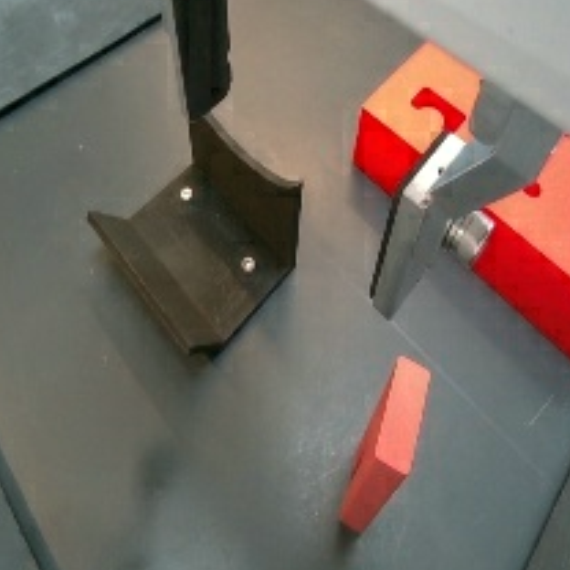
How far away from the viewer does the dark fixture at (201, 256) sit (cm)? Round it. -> The dark fixture at (201, 256) sits about 34 cm away.
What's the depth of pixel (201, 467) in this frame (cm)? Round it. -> It's roughly 28 cm from the lens.
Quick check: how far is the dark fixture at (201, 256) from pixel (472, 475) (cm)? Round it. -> Straight line: 23 cm.
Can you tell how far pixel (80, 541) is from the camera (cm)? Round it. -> I'd say 26 cm.
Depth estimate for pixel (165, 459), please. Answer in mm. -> I'd say 281 mm.
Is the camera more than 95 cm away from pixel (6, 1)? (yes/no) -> No
